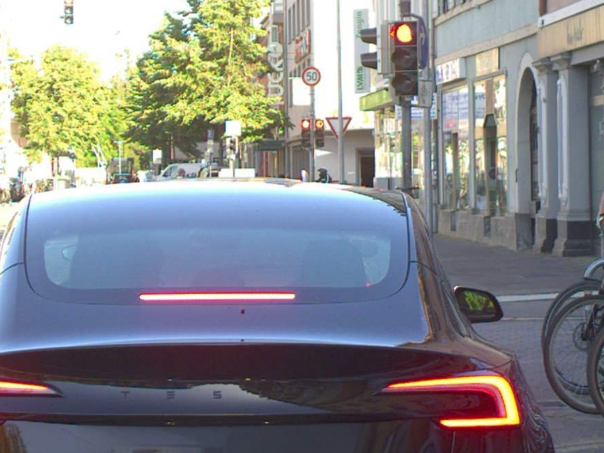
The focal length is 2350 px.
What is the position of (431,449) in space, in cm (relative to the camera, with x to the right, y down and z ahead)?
(32, 56, 590)

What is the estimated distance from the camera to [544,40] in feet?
139

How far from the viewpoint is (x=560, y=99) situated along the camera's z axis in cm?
3948

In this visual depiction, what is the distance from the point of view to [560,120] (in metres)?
39.5

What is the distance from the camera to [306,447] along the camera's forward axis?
576 cm

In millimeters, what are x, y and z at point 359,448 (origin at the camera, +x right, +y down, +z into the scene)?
(140, 541, 5782)

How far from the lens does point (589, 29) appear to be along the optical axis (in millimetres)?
37284

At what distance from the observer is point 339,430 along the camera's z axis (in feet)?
18.8

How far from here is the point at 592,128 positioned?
37427 millimetres

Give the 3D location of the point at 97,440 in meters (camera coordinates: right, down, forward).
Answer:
(-0.50, 0.52, 5.77)

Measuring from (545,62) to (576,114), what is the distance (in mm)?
3224

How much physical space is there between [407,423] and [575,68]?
111ft

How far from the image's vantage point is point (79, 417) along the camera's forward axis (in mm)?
5747

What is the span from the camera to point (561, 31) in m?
40.3

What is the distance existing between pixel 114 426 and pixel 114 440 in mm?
44
